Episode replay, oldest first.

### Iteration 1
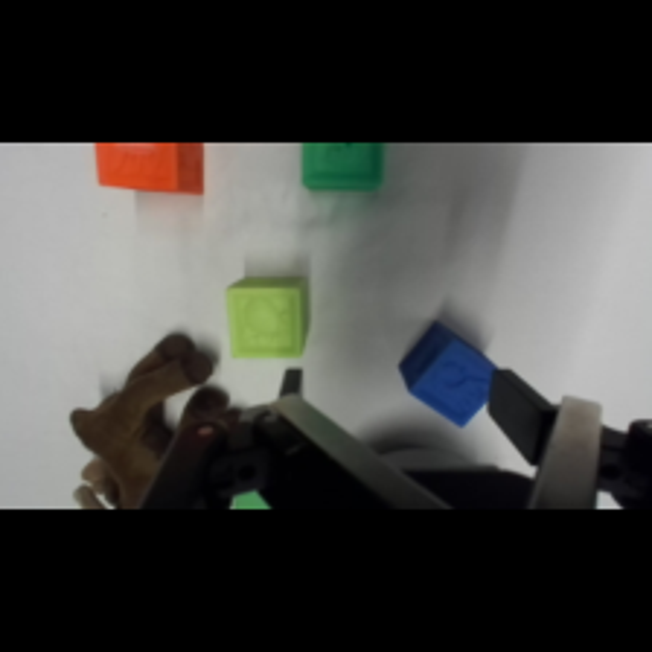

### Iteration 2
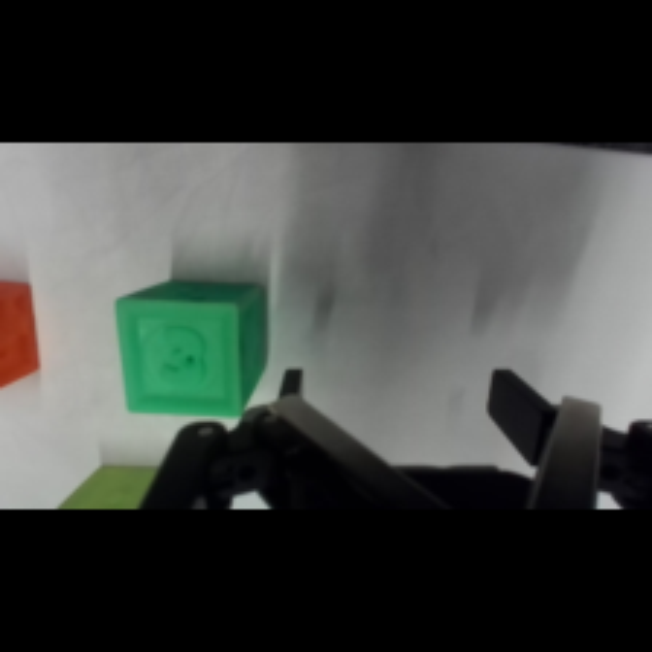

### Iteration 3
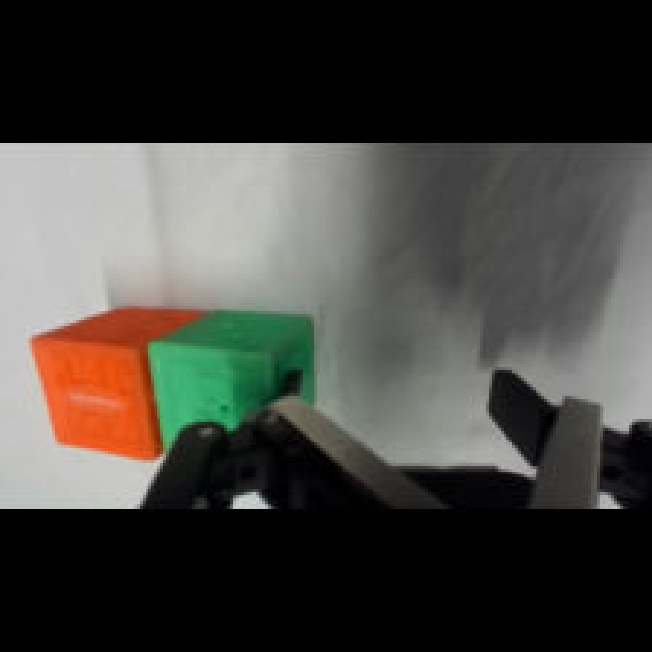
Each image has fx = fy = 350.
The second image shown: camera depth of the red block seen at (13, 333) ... 0.200 m
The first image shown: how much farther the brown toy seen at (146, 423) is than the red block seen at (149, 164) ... 0.075 m
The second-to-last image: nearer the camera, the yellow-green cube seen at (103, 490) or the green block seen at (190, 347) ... the green block
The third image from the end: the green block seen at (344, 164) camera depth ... 0.239 m
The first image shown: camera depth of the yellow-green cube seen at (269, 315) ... 0.268 m
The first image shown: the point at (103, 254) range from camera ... 0.307 m
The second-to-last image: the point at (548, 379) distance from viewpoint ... 0.212 m
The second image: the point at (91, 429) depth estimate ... 0.229 m
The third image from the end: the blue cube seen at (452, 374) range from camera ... 0.272 m
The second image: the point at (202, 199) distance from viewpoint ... 0.191 m
